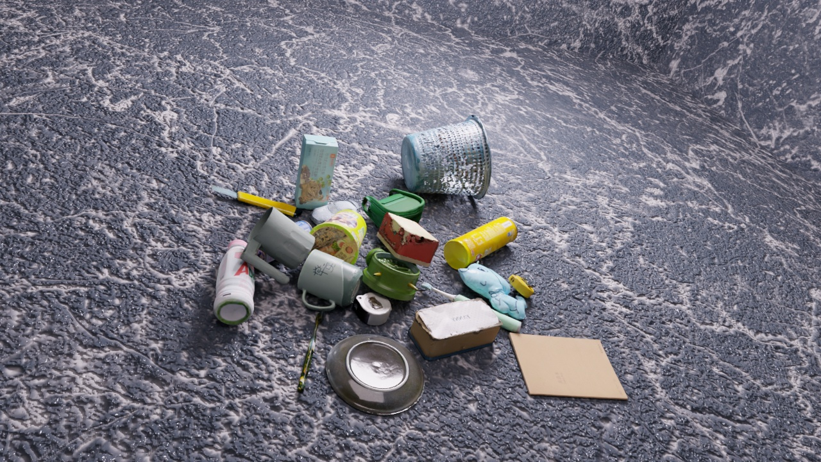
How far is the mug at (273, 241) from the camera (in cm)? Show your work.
Edge pixels: (254, 226), (303, 263)
Actual span across the view ≈ 11.7 cm
Apparent span = sqrt((303 - 254)^2 + (263 - 226)^2) = 61 px
Focal length ≈ 590 px
Distance = focal length * actual span / apparent span = 590 * 11.7 / 61 = 113.2 cm
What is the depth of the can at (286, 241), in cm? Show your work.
Edge pixels: (257, 222), (307, 256)
Actual span across the view ≈ 12.4 cm
Apparent span = sqrt((307 - 257)^2 + (256 - 222)^2) = 60 px
Distance = focal length * actual span / apparent span = 590 * 12.4 / 60 = 121.9 cm
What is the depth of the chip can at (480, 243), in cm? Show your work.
Edge pixels: (445, 260), (517, 226)
Actual span across the view ≈ 18.7 cm
Apparent span = sqrt((517 - 445)^2 + (260 - 226)^2) = 80 px
Distance = focal length * actual span / apparent span = 590 * 18.7 / 80 = 137.9 cm
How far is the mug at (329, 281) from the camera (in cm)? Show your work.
Edge pixels: (301, 267), (358, 290)
Actual span across the view ≈ 11.9 cm
Apparent span = sqrt((358 - 301)^2 + (290 - 267)^2) = 61 px
Distance = focal length * actual span / apparent span = 590 * 11.9 / 61 = 115.1 cm
